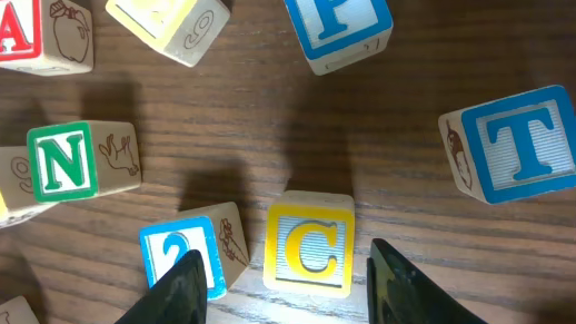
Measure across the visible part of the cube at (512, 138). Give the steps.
Physical size ≈ 3.0 cm
Endpoints: (502, 99), (528, 196)
Apparent size = √((528 − 502)² + (196 − 99)²) = 100 px
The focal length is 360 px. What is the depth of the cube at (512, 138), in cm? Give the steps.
Depth = focal length × physical size ÷ apparent size = 360 × 3.0 ÷ 100 = 10.8 cm
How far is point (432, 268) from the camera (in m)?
0.141
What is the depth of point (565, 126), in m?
0.105
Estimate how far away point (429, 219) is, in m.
0.141
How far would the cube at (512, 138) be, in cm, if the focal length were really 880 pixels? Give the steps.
Depth = focal length × physical size ÷ apparent size = 880 × 3.0 ÷ 100 = 26.4 cm
